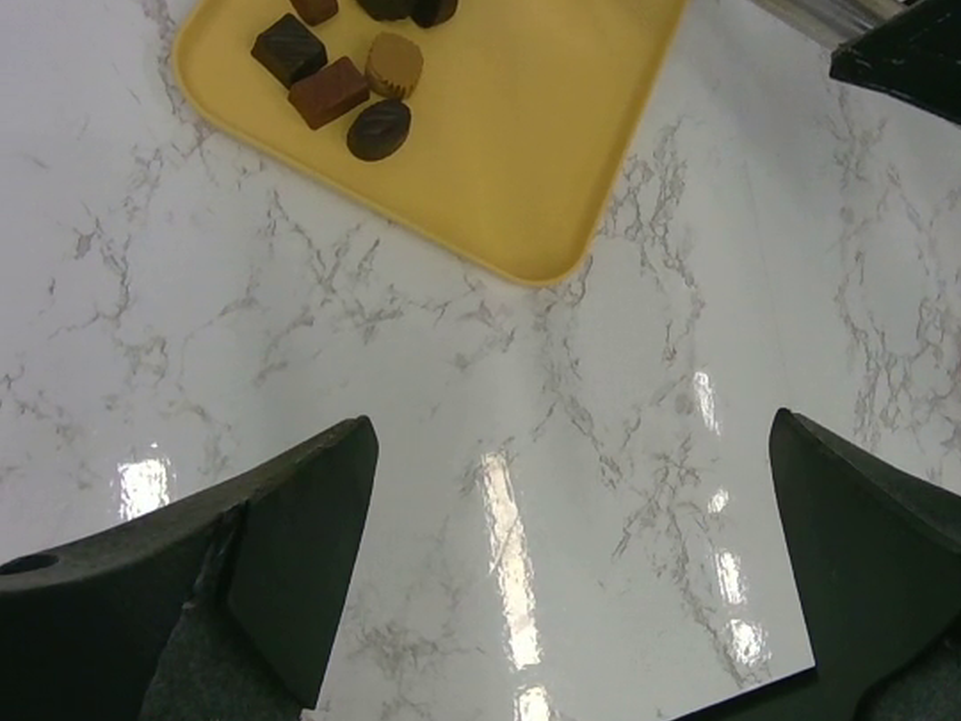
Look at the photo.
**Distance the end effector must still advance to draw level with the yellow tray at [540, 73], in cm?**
29.5 cm.

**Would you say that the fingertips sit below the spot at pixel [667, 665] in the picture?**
Nope.

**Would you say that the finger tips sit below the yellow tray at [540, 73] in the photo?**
Yep.

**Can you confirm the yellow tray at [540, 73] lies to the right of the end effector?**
Nope.

